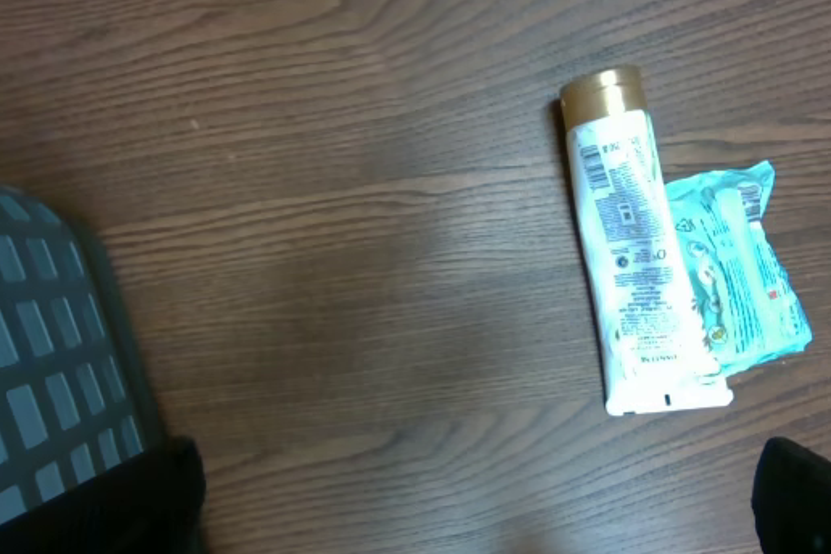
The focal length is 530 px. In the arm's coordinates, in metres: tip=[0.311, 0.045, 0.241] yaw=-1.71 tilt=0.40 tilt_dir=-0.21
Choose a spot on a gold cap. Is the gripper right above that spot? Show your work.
Gold cap: pixel (601, 94)
Spot straight below the gripper: (457, 311)
Error right in the image ≈ 0.081 m
Error up in the image ≈ 0.128 m
Image right, in the arm's axes = (cos(yaw), sin(yaw)) = (cos(-1.71), sin(-1.71)) = (-0.139, -0.990)
Image up, in the arm's axes = (-sin(yaw), cos(yaw)) = (0.990, -0.139)
Move = error right * image right + error up * image up = 0.081 * (-0.139, -0.990) + 0.128 * (0.990, -0.139) = (0.115, -0.098) m
New position = tip + move = (0.311, 0.045) + (0.115, -0.098) = (0.426, -0.053) m
Distance to move = sqrt(0.115^2 + (-0.098)^2) = 0.151 m
Lined up (within 0.02 m)? 0.151 >= 0.02, so no
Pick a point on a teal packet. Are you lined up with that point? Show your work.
Teal packet: pixel (748, 303)
Spot straight below the gripper: (457, 311)
Error right in the image ≈ 0.178 m
Error up in the image ≈ 0.010 m
Image right, in the arm's axes = (cos(yaw), sin(yaw)) = (cos(-1.71), sin(-1.71)) = (-0.139, -0.990)
Image up, in the arm's axes = (-sin(yaw), cos(yaw)) = (0.990, -0.139)
Move = error right * image right + error up * image up = 0.178 * (-0.139, -0.990) + 0.010 * (0.990, -0.139) = (-0.015, -0.178) m
New position = tip + move = (0.311, 0.045) + (-0.015, -0.178) = (0.296, -0.133) m
Distance to move = sqrt((-0.015)^2 + (-0.178)^2) = 0.179 m
Lined up (within 0.02 m)? 0.179 >= 0.02, so no
